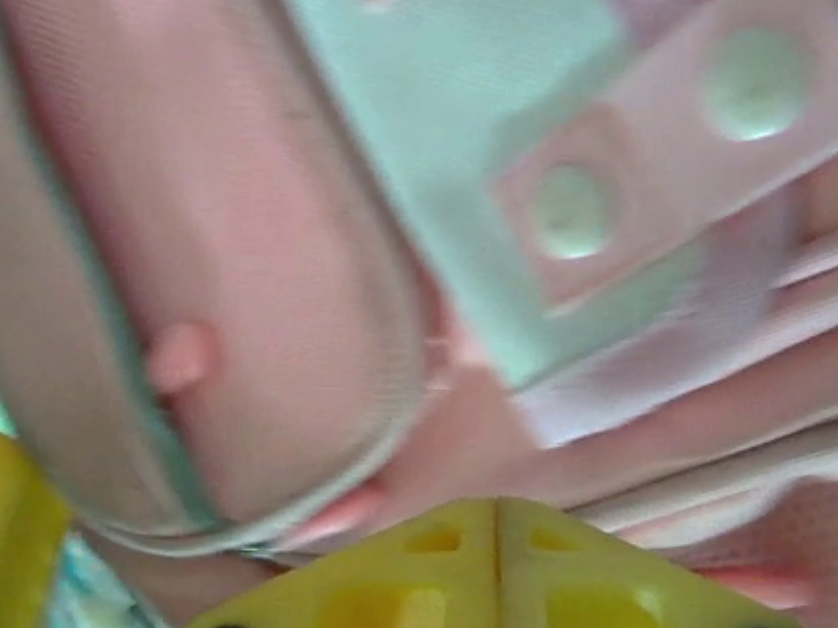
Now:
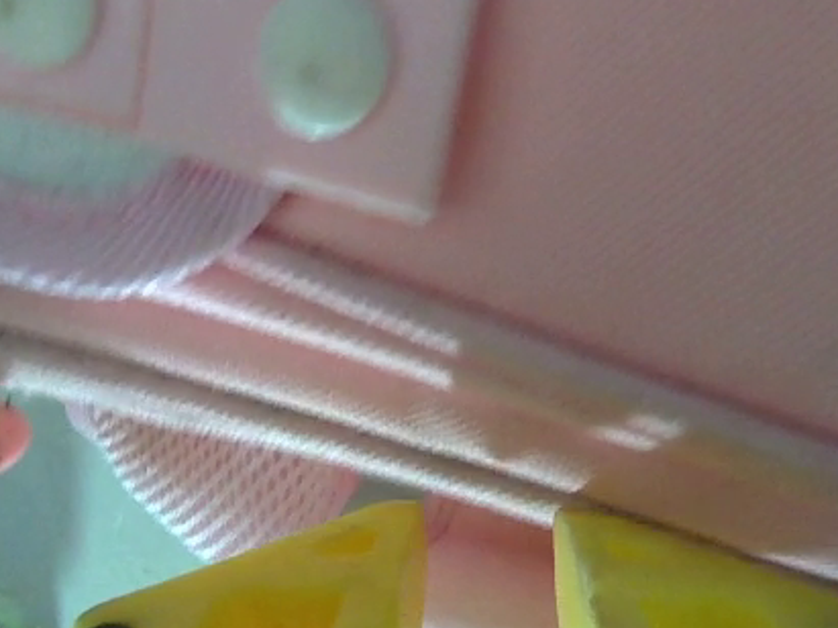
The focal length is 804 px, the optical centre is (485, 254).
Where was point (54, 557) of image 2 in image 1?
out of view
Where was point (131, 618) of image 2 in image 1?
on the gripper
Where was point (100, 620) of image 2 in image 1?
on the gripper
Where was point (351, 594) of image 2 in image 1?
on the gripper
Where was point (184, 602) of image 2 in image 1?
on the gripper
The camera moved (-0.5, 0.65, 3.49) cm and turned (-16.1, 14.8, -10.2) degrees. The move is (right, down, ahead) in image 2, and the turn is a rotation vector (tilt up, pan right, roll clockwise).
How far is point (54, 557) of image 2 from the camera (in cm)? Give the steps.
In image 1: out of view, so can't triangulate
Depth by eye ≈ 35.0 cm
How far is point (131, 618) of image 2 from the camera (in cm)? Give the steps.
In image 1: it moves with the camera, so can't triangulate
Depth by eye ≈ 6.5 cm
